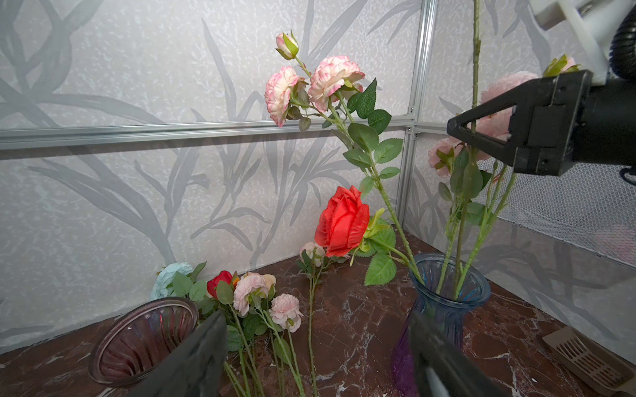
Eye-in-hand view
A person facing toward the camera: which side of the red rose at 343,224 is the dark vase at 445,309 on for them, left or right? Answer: left
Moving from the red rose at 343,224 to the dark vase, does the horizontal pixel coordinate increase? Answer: yes
